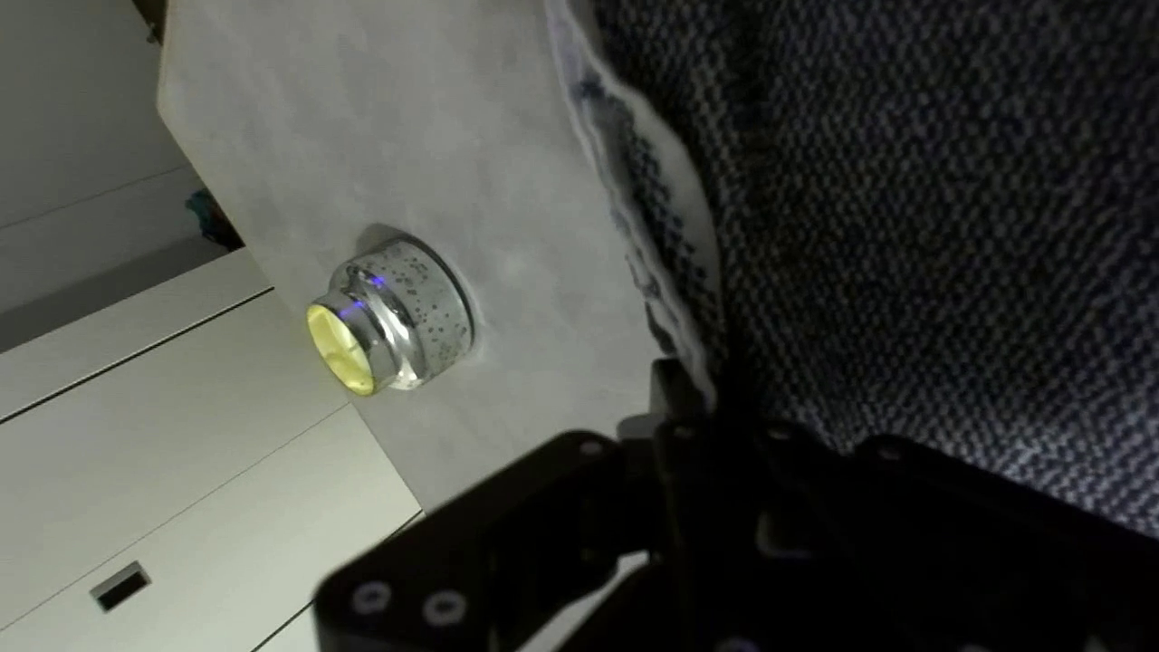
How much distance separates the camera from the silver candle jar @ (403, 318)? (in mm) Roughly 348 millimetres
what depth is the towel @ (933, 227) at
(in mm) Roughly 154 millimetres
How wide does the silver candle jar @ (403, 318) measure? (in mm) Roughly 89 millimetres
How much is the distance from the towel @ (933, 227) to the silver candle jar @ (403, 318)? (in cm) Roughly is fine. Roughly 26 centimetres
